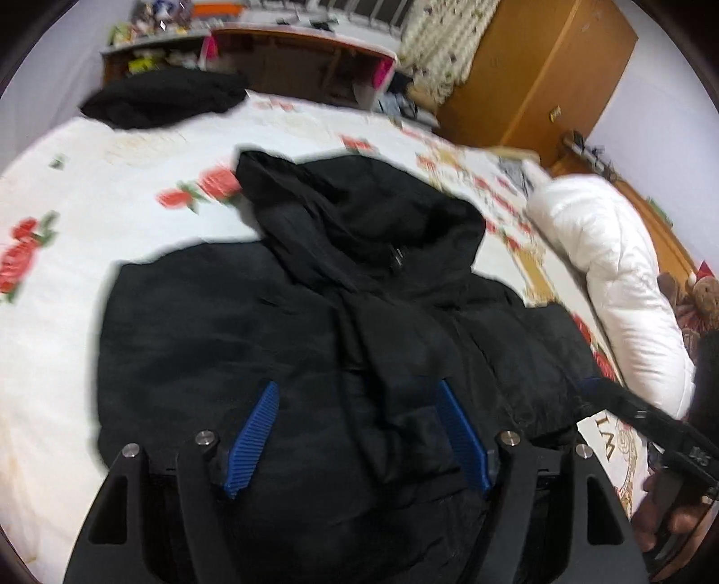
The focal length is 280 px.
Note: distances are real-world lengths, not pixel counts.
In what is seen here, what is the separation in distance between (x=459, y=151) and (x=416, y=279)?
1.055 meters

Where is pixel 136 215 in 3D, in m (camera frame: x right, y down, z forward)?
(-0.266, -0.113, 0.245)

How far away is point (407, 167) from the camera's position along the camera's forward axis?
0.609 m

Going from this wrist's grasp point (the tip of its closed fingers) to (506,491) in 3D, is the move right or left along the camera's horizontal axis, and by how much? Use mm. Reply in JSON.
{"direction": "right", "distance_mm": 38}

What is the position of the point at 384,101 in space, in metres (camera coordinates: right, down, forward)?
(0.160, -1.128, 1.187)

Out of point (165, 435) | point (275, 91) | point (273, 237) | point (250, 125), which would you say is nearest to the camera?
point (165, 435)

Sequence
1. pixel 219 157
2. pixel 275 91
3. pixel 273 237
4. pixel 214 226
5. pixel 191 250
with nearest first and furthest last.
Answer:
pixel 191 250, pixel 273 237, pixel 214 226, pixel 219 157, pixel 275 91

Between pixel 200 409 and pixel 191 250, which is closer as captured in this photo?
pixel 200 409

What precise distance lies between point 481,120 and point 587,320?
1246 mm

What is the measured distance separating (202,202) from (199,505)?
35.2 cm

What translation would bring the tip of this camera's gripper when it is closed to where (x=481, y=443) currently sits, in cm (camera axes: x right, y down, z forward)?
(3.8, 0.5, -6.2)

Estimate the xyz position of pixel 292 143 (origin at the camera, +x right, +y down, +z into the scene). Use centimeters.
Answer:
(-12.9, -34.3, 49.1)

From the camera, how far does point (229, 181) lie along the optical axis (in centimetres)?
34.4

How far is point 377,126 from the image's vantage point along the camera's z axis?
814 millimetres

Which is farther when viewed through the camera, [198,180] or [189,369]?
[198,180]

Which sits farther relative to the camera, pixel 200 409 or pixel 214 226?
pixel 214 226

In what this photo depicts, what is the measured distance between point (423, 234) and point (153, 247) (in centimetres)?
30.2

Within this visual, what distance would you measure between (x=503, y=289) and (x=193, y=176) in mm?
467

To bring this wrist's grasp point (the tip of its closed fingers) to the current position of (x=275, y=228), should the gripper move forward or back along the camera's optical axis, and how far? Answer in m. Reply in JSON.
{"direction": "forward", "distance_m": 0.099}

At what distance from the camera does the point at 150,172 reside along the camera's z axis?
29.9 centimetres

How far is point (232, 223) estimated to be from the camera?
0.967ft

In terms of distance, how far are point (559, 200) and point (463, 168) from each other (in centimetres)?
35.8

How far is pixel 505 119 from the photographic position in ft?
3.214

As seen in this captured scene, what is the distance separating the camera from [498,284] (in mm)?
326

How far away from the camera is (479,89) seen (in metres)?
1.116

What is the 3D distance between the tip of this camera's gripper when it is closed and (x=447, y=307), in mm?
174

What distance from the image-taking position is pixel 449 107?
1386 mm
